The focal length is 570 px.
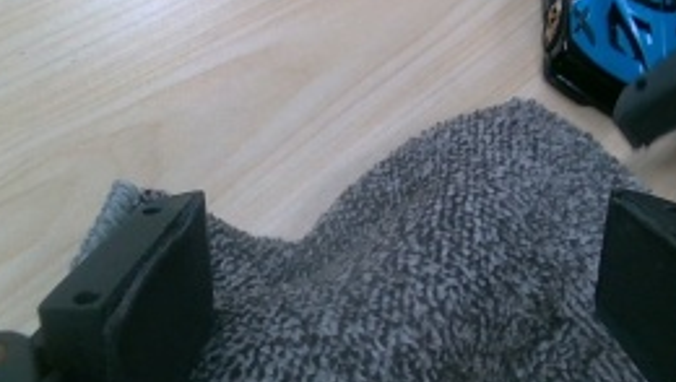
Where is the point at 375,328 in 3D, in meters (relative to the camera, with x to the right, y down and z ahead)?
(0.007, 0.024, 0.097)

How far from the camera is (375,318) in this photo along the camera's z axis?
9.8cm

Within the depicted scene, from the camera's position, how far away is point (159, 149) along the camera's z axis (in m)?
0.174

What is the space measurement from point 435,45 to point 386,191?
0.082 meters

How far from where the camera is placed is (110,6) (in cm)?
20.2

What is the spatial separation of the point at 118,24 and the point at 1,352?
0.159m

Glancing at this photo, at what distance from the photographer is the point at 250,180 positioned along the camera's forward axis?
0.171 m

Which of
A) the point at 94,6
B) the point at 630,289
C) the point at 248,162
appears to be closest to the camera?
the point at 630,289

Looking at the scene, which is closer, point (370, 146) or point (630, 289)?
point (630, 289)

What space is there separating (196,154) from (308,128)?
3.6 centimetres

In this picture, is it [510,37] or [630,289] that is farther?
[510,37]

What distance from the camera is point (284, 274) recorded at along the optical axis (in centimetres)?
12.9

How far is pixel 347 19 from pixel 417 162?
8.2cm

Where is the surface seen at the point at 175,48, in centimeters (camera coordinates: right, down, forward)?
(-5.6, -4.9, 19.5)

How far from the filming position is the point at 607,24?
7.19 inches

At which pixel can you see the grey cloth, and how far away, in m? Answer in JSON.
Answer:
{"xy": [451, 318], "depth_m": 0.099}

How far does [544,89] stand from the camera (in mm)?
194

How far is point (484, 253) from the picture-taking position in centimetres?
11.2
